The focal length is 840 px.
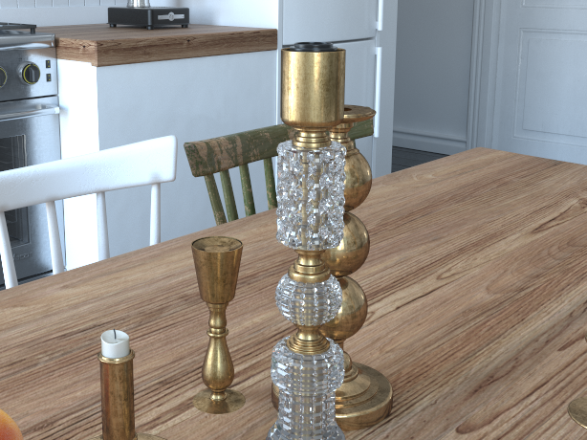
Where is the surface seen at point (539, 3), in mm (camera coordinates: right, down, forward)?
(1354, -1194, 4641)

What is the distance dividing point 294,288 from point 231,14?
2617 mm

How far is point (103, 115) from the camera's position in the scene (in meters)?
2.38

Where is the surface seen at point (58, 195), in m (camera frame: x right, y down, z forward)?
(-0.31, -0.03, 1.10)

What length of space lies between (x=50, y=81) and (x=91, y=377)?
1848 mm

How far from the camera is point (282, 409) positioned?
546 millimetres

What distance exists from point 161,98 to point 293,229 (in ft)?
6.89

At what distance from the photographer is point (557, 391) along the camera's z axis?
2.45 feet

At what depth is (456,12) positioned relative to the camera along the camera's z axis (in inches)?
193

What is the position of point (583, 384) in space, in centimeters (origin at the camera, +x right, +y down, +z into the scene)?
(25, 14, 76)

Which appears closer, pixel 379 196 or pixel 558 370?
pixel 558 370

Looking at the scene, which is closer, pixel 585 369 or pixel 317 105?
pixel 317 105

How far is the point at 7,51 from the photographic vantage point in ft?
7.53

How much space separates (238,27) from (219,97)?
36 centimetres

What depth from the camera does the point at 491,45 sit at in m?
4.79

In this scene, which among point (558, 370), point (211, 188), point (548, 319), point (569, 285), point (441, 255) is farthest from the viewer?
point (211, 188)

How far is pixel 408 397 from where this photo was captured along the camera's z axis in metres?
0.73

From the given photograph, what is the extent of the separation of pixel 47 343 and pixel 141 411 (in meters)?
0.16

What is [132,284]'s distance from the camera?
952mm

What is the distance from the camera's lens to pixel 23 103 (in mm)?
2369

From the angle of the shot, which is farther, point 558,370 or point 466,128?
point 466,128

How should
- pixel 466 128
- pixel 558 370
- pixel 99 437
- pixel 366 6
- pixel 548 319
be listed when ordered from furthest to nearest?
pixel 466 128 > pixel 366 6 > pixel 548 319 > pixel 558 370 > pixel 99 437

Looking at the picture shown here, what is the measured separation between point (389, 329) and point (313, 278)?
36cm
